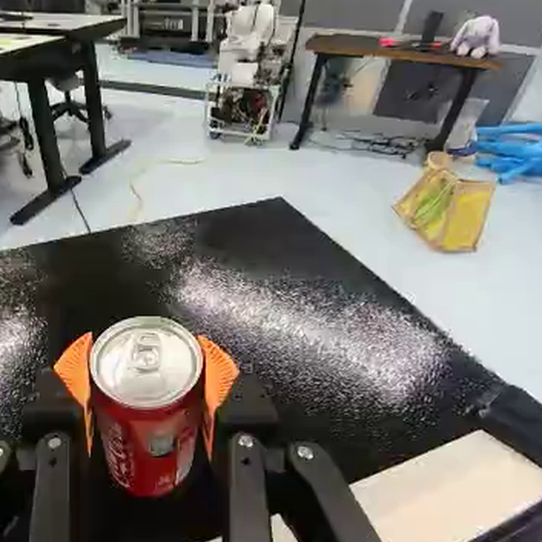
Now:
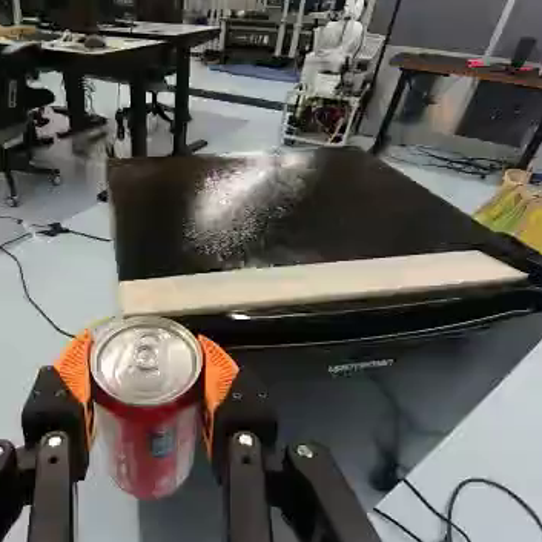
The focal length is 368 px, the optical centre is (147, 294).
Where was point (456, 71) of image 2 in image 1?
[370, 52]
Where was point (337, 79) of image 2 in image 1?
[254, 67]
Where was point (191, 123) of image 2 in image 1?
[110, 121]
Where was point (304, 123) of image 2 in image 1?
[228, 115]
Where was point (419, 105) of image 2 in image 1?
[337, 88]
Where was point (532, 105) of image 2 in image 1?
[445, 81]
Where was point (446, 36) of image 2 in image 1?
[356, 14]
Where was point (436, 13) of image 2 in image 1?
out of view
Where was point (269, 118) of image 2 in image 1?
[192, 110]
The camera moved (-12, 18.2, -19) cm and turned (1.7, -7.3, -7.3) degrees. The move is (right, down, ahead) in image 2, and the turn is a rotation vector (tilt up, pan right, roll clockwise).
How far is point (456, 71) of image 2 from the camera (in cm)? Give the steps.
In image 1: (370, 52)
Lens distortion: too large to triangulate
Depth ≈ 218.3 cm
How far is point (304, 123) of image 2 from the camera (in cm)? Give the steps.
In image 1: (228, 115)
Lens distortion: small
Without the rotation = (228, 115) rotated by (-1.7, 7.3, 7.3) degrees = (300, 136)
Shift in y = 136 - 123 = 13 px
Pixels from centre = 136 - 294 = -158 px
Depth = (focal length × move down - pixels from centre × move ahead) / shift = (368 × 18.2 - (-158) × (-19)) / 13 = (6697.6 - 3002) / 13 = 3695.6 / 13 = 284.3 cm
